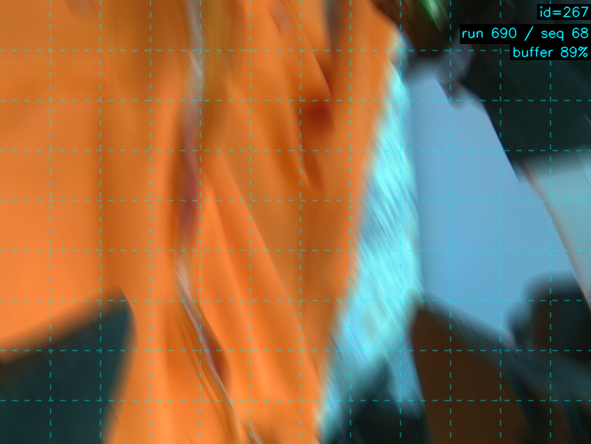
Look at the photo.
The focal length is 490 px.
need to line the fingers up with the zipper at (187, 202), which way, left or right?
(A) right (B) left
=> B
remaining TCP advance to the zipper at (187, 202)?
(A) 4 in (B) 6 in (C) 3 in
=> B
